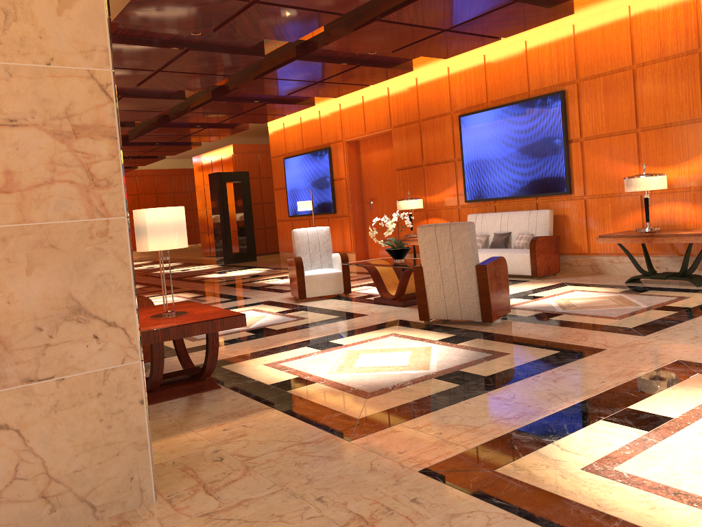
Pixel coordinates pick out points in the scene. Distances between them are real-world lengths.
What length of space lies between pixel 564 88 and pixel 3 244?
311 inches

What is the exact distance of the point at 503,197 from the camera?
31.1 feet

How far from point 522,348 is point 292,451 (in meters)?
2.28

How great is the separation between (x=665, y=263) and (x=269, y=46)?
722 centimetres

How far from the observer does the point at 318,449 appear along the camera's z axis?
2955 millimetres

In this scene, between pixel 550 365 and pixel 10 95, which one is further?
pixel 550 365

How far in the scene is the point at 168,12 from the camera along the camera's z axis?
6.10 meters

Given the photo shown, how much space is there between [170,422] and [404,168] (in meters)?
8.46

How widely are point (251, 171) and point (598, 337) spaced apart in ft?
50.7

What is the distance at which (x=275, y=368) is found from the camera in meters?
4.61

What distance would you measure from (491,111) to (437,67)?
5.02 feet

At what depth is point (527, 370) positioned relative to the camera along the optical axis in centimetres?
400

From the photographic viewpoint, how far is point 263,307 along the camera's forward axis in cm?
785

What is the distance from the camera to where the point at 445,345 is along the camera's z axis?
16.1 feet

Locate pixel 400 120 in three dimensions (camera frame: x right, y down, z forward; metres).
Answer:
(0.92, -2.22, 11.36)

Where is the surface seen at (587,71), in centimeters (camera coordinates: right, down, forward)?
(319, -227, 821)

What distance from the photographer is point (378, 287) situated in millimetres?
7371

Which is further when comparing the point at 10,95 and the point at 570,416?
the point at 570,416

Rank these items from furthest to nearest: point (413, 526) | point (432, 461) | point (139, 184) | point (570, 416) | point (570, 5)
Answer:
point (139, 184) → point (570, 5) → point (570, 416) → point (432, 461) → point (413, 526)

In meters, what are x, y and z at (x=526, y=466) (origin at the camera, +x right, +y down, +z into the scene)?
(0.75, 0.96, 2.58)

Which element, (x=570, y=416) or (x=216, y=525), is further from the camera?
(x=570, y=416)

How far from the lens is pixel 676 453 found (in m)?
2.59

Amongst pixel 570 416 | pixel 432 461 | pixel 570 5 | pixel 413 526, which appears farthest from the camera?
pixel 570 5
